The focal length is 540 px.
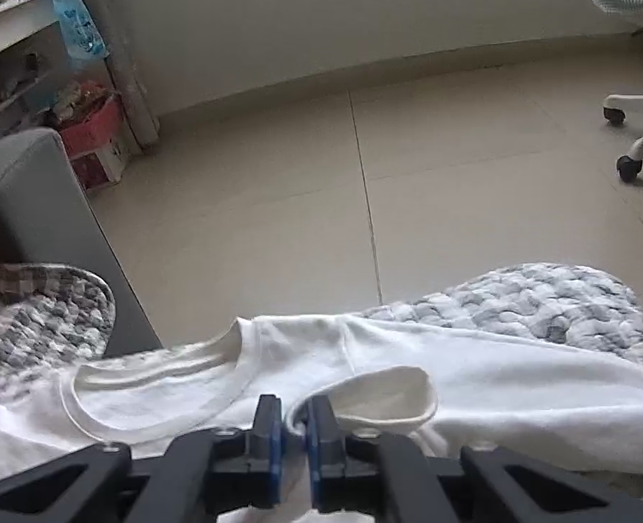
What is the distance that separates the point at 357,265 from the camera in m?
1.106

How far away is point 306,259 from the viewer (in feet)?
3.821

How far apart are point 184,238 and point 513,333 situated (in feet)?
3.727

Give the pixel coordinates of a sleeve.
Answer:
(389,398)

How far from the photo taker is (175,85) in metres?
1.912

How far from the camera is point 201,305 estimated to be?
3.689 ft

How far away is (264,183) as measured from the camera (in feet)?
4.915

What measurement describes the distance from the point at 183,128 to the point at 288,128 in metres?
0.485

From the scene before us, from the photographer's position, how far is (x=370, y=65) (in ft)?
6.155

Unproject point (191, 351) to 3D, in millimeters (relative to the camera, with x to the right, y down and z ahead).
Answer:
(-95, 66, 381)

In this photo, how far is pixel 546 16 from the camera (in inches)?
68.47

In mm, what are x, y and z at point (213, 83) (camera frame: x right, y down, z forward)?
(-400, -673, 1910)

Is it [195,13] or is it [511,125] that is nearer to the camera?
[511,125]

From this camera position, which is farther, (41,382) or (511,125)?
(511,125)

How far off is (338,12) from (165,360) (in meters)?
1.694

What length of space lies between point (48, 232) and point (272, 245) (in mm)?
678

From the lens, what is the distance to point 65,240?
2.061 ft
